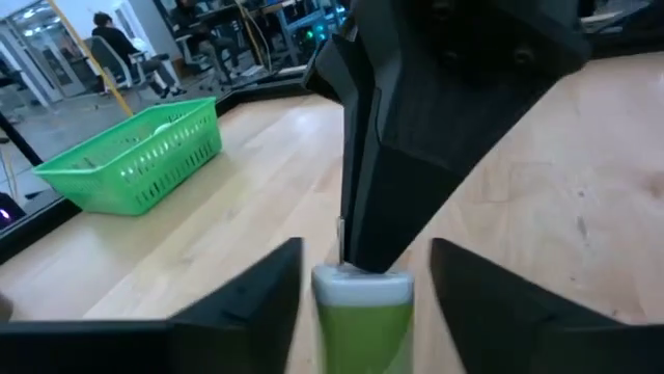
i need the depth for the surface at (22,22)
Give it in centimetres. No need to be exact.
approximately 377 cm

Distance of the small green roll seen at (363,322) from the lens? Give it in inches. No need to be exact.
approximately 4 in

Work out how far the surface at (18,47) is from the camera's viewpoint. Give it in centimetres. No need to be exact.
approximately 372 cm

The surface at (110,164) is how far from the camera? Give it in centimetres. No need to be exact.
approximately 27 cm

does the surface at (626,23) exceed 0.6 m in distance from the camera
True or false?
false

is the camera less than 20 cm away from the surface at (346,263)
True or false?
true

